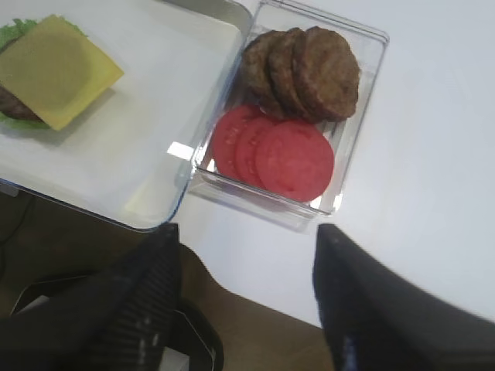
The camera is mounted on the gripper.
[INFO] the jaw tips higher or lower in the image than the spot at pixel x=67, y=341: higher
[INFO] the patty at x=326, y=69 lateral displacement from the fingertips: right 7.5 cm
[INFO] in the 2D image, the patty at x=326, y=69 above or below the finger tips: above
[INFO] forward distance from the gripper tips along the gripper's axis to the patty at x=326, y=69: 27.4 cm
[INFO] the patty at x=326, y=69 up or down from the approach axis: up
